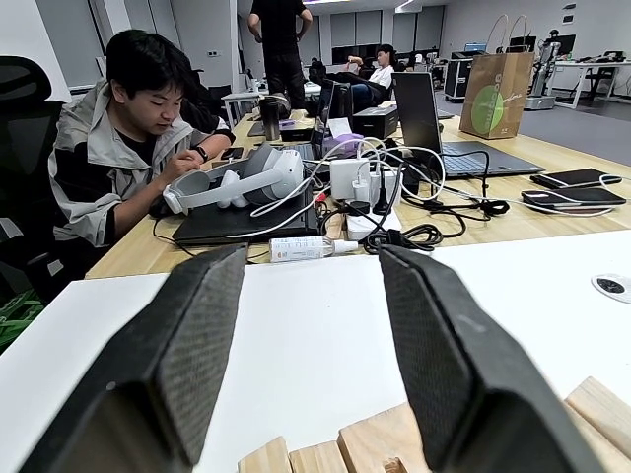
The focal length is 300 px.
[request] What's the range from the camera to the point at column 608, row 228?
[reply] Approx. 0.505 metres.
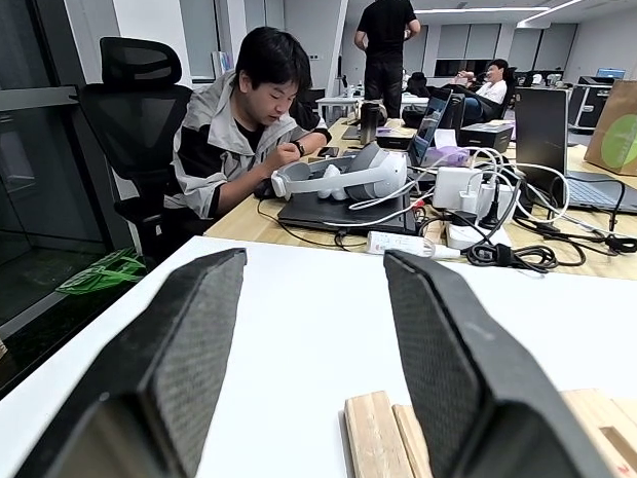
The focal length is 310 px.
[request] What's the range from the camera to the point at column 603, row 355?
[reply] Approx. 0.318 metres.
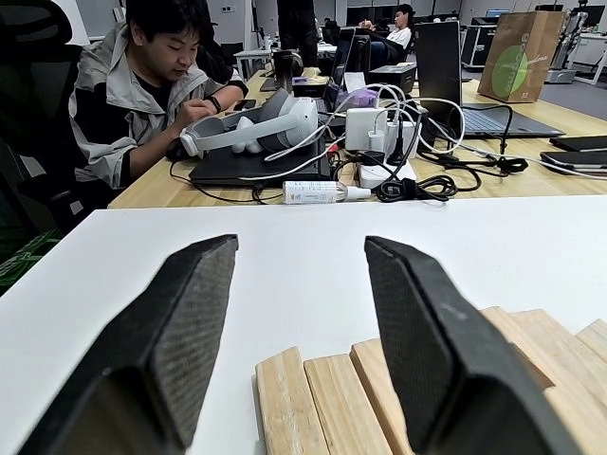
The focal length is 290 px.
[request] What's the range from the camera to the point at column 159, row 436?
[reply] Approx. 0.058 metres.
